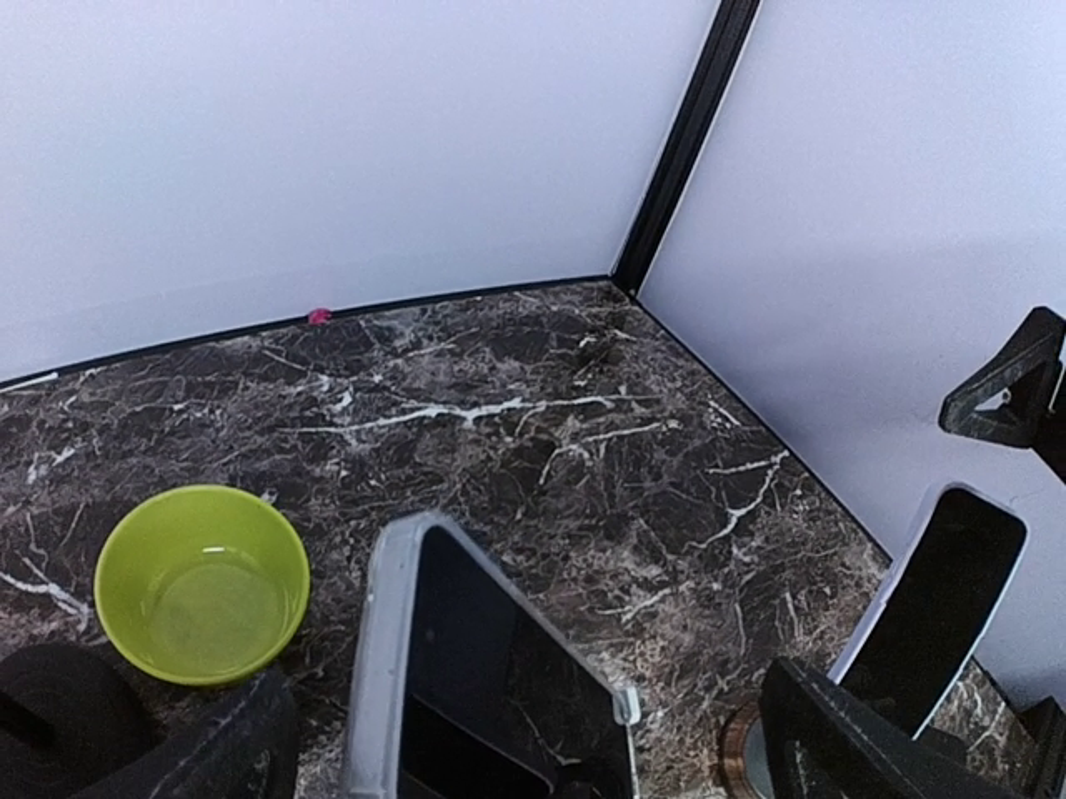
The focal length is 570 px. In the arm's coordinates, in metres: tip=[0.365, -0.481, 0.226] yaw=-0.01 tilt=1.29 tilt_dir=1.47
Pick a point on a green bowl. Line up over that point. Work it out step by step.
Green bowl: pixel (202, 586)
Where the gripper would land: (502, 738)
Gap right in the image ~ -0.133 m
Gap up in the image ~ 0.108 m
Image right, in the arm's axes = (cos(yaw), sin(yaw)) = (cos(-0.01), sin(-0.01)) = (1.000, -0.010)
Image up, in the arm's axes = (-sin(yaw), cos(yaw)) = (0.010, 1.000)
Move = gap right * image right + gap up * image up = -0.133 * (1.000, -0.010) + 0.108 * (0.010, 1.000) = (-0.132, 0.109) m
Target = tip + move = (0.365, -0.481) + (-0.132, 0.109) = (0.233, -0.372) m
Length of the move = sqrt((-0.132)**2 + 0.109**2) = 0.171 m
Lined up before moving (within 0.02 m)? 0.171 >= 0.02, so no
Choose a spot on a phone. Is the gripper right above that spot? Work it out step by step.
Phone: pixel (923, 625)
Where the gripper would land: (502, 738)
Gap right in the image ~ 0.225 m
Gap up in the image ~ 0.059 m
Image right, in the arm's axes = (cos(yaw), sin(yaw)) = (cos(-0.01), sin(-0.01)) = (1.000, -0.010)
Image up, in the arm's axes = (-sin(yaw), cos(yaw)) = (0.010, 1.000)
Move = gap right * image right + gap up * image up = 0.225 * (1.000, -0.010) + 0.059 * (0.010, 1.000) = (0.226, 0.057) m
Target = tip + move = (0.365, -0.481) + (0.226, 0.057) = (0.591, -0.424) m
Length of the move = sqrt(0.226**2 + 0.057**2) = 0.233 m
Lined up (within 0.02 m)? 0.233 >= 0.02, so no
